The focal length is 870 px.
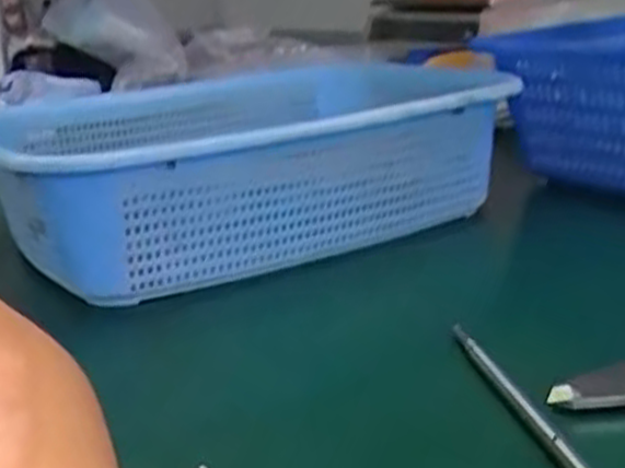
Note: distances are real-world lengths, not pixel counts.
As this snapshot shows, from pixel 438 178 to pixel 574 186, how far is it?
0.394 ft

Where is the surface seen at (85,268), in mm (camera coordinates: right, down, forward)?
(-117, 18, 451)

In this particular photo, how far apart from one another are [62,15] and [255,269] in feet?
2.489

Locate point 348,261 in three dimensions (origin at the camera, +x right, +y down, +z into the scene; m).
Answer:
(0.022, 0.017, 0.527)

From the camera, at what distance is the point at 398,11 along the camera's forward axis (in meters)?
0.995

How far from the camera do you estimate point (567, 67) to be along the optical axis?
541 millimetres

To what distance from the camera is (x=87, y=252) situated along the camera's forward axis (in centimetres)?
44.5

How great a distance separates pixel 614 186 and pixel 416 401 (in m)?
0.191

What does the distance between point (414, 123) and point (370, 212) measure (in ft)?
0.197

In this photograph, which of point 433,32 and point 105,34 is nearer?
point 433,32

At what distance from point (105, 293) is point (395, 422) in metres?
0.215

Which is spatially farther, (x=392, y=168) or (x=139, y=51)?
(x=139, y=51)

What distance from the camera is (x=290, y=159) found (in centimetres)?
47.2

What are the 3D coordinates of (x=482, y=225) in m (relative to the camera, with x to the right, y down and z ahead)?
(0.115, -0.006, 0.589)

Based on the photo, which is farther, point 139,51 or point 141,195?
point 139,51

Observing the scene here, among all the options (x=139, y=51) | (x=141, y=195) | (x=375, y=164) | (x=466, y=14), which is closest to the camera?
(x=141, y=195)

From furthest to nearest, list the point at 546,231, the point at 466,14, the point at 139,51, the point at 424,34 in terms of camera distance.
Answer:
1. the point at 139,51
2. the point at 424,34
3. the point at 466,14
4. the point at 546,231

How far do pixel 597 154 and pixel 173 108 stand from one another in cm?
29.0

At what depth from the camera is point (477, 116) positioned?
1.652 feet

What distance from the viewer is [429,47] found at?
89.5cm

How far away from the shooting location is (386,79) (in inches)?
26.06

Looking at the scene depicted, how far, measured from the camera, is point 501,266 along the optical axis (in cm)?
59.8

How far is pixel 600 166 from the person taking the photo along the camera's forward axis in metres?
0.581
